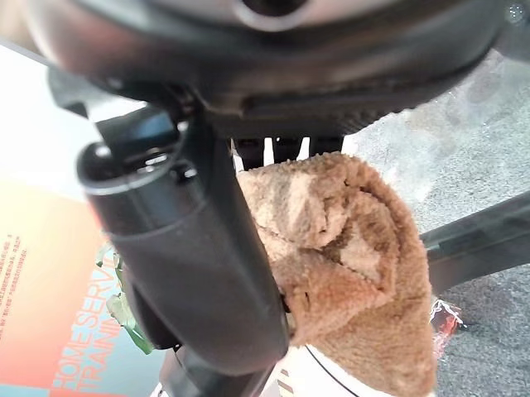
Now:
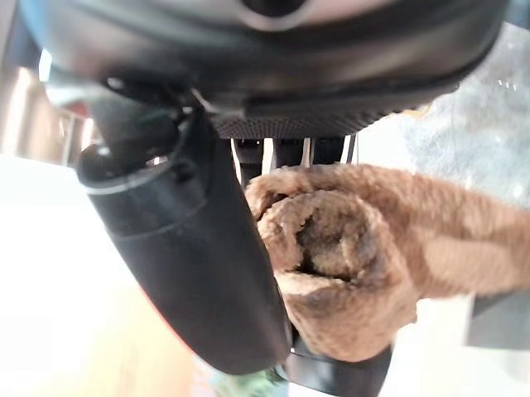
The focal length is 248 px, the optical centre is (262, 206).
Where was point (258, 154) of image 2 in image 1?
on the gripper
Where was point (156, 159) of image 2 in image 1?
moved
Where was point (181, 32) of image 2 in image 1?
on the gripper
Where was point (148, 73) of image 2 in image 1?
on the gripper
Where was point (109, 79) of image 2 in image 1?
on the gripper
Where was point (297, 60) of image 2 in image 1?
on the gripper
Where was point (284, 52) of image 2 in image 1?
on the gripper
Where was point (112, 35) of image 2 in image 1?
on the gripper
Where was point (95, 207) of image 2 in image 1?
on the gripper
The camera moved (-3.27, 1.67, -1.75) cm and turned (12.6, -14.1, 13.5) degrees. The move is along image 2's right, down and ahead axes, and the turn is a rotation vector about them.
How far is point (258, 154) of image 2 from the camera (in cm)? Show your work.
Match in image 1: it moves with the camera, so can't triangulate
Estimated depth ~ 13.4 cm
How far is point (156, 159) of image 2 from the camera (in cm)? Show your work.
Match in image 1: it moved, so can't triangulate
Estimated depth ~ 5.3 cm
